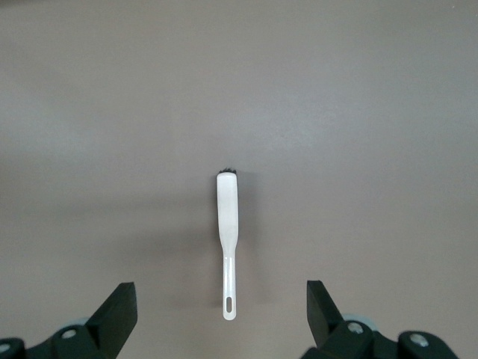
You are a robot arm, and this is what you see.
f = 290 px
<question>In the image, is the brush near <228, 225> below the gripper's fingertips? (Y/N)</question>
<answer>N</answer>
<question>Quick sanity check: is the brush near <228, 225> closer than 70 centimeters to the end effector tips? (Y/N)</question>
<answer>Y</answer>
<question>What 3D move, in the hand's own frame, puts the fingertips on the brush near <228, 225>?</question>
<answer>left by 1.0 centimeters, down by 7.2 centimeters, forward by 38.8 centimeters</answer>
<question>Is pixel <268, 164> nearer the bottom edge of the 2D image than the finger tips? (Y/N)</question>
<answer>N</answer>
